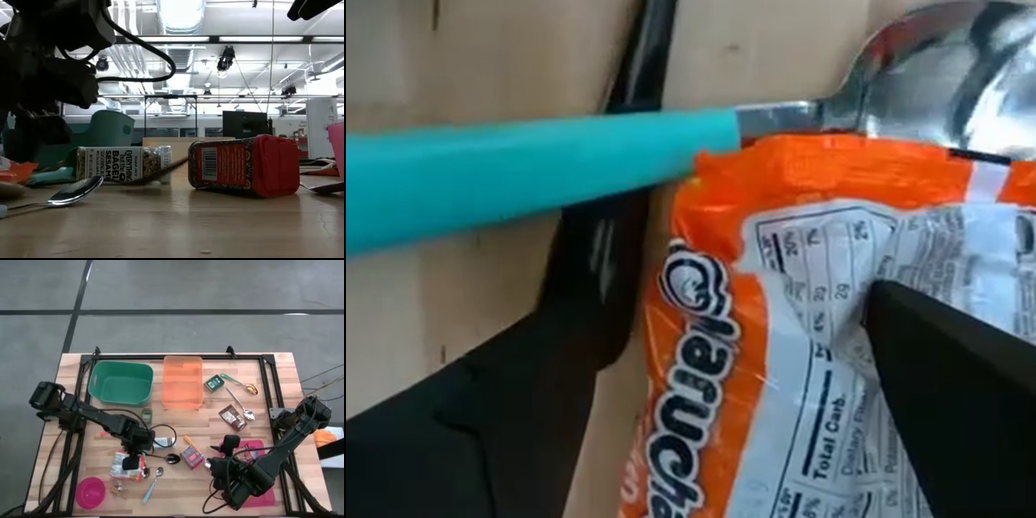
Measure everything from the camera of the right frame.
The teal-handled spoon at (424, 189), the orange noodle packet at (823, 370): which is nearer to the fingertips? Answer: The orange noodle packet.
